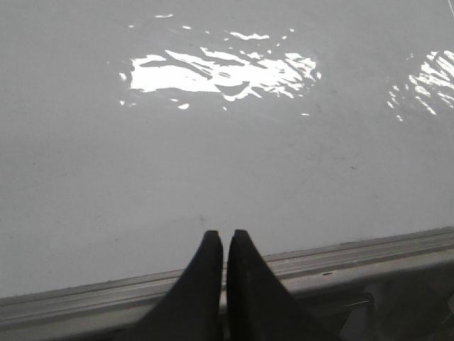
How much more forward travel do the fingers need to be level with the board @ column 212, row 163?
0.077 m
